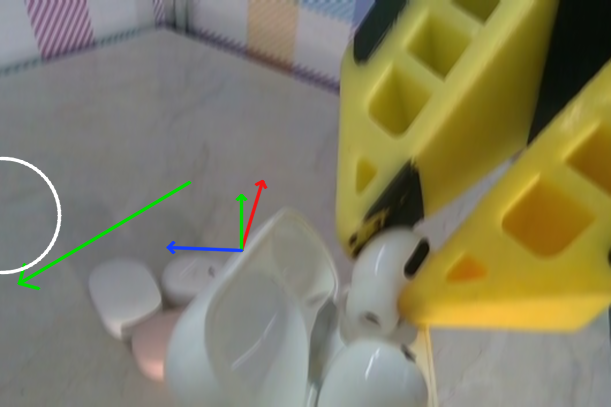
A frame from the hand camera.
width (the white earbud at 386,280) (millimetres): 10
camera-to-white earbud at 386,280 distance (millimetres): 81
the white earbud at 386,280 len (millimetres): 22
